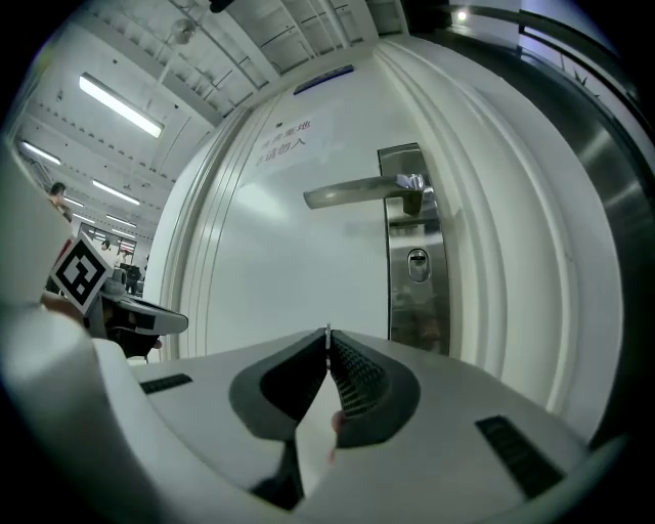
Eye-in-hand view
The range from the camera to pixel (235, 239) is 34.8 cm.
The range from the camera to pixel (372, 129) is 25.7 cm.
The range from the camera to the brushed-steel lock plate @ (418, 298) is 15.8 cm.
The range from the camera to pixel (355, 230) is 21.9 cm.
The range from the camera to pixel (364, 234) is 21.2 cm.
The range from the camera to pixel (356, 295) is 19.6 cm.
